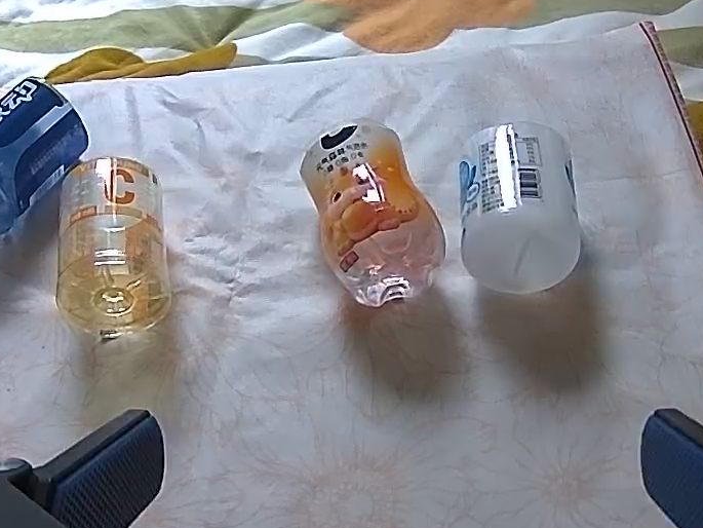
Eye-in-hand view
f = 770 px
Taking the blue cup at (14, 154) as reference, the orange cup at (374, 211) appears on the right side in the photo.
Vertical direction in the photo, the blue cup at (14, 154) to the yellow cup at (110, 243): down.
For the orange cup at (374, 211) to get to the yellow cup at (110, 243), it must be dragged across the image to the left.
